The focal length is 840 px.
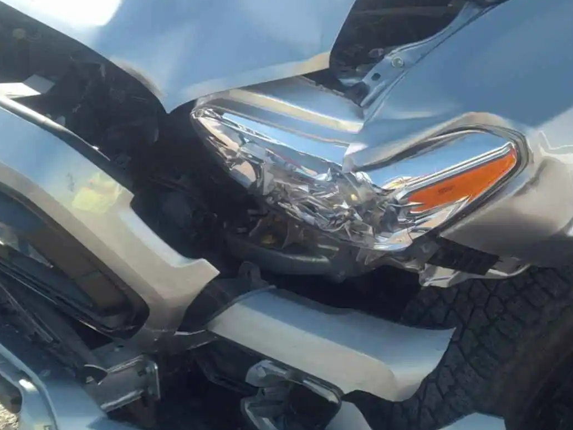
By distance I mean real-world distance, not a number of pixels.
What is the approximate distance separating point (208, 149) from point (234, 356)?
0.45 meters

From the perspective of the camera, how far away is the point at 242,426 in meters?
1.77

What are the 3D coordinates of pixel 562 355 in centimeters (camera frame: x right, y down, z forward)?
(61, 31, 182)

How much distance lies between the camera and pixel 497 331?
1739mm

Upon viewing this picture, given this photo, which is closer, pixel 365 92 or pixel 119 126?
pixel 365 92

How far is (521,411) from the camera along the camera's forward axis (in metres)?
1.78

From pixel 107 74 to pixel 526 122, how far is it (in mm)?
1015

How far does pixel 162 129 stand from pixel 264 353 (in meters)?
0.62

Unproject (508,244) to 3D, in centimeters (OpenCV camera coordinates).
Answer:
(44, 6, 164)

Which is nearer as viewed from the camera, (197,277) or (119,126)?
(197,277)

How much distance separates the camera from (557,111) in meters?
1.60

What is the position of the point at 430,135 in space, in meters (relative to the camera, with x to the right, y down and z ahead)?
(0.27, -0.15, 1.55)

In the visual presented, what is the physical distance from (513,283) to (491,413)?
0.29m

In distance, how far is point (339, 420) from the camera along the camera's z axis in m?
1.63

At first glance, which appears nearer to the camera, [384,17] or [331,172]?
[331,172]

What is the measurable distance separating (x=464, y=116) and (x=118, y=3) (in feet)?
2.45

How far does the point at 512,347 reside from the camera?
1722 millimetres

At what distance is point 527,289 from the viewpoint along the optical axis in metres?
1.79

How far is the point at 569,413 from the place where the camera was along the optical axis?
2047 mm

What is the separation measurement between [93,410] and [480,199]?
2.77 ft

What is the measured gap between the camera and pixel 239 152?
166cm
